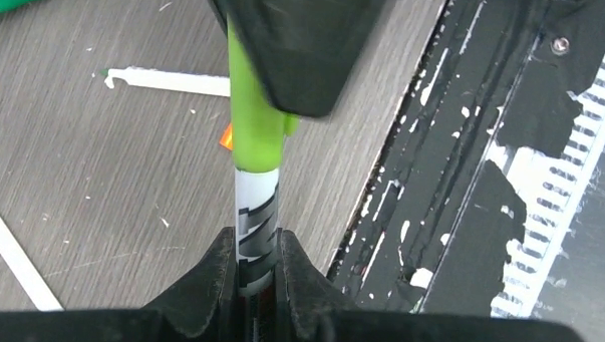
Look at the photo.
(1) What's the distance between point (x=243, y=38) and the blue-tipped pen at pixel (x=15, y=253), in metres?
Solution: 0.292 metres or so.
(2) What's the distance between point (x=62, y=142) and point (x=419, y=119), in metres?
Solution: 0.246 metres or so.
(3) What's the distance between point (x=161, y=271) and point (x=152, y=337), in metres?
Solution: 0.274 metres or so.
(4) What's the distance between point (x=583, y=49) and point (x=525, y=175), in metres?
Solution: 0.090 metres or so.
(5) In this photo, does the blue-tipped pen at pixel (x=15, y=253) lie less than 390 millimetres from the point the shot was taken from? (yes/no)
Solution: yes
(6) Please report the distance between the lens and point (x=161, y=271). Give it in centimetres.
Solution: Its depth is about 28.6 centimetres.
